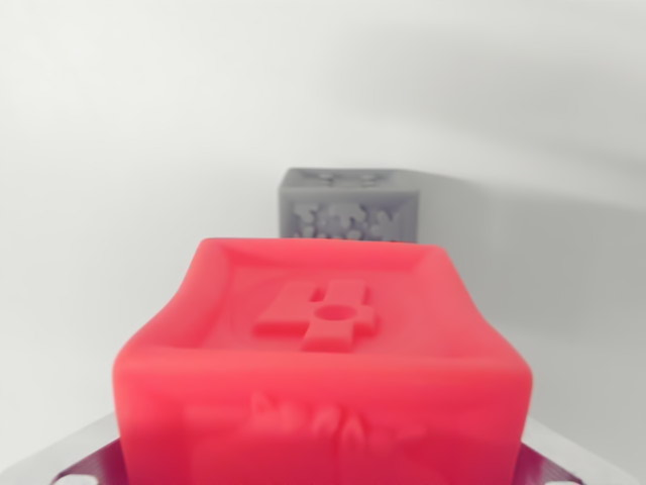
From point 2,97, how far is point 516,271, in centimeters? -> Best guess: 26.0 cm.
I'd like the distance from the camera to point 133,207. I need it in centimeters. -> Roughly 25.2 cm from the viewpoint.
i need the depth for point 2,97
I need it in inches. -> The camera is 9.3 in from point 2,97.
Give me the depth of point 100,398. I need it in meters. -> 0.283 m.
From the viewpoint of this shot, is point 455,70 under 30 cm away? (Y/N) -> Y
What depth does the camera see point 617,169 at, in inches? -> It's about 9.7 in away.
